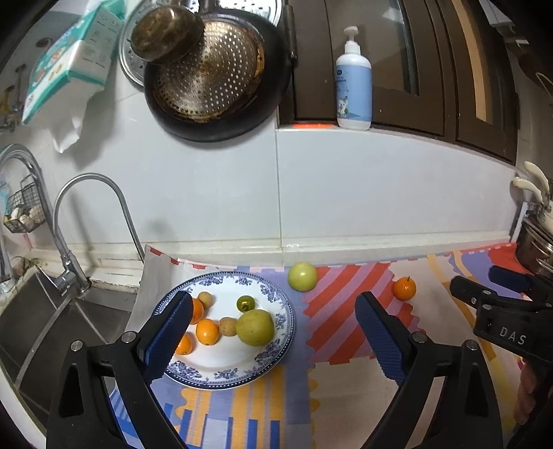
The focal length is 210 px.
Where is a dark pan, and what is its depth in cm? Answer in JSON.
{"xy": [214, 79], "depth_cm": 21.1}
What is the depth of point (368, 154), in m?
0.29
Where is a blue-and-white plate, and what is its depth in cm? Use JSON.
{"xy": [276, 311], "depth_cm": 29.3}
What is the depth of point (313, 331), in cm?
26.7
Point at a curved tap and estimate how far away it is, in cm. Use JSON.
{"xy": [122, 201], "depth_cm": 24.4}
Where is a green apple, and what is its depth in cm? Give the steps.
Position in the image: (302, 275)
Edge pixels: (287, 277), (318, 277)
Span in the image = 318 - 287 = 31 px
Physical span ≈ 4.9 cm
Depth = focal length × physical span / span in the image = 210 × 4.9 / 31 = 33.2 cm
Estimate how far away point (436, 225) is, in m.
0.35
